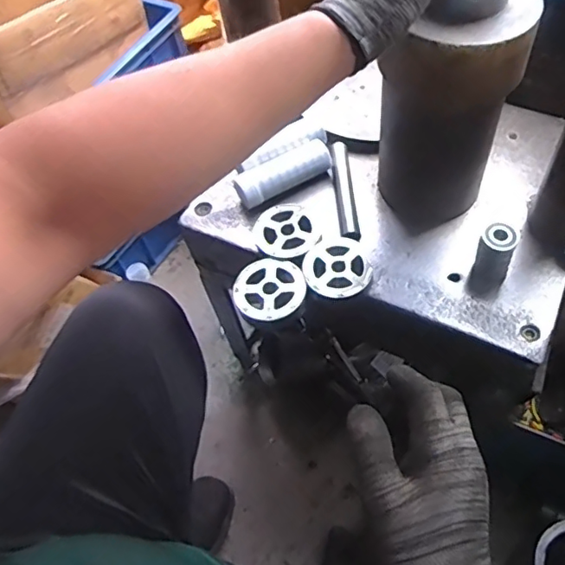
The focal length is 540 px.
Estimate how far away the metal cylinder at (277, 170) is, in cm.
67.9
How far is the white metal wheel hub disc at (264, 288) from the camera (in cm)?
59.2
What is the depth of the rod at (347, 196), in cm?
67.2
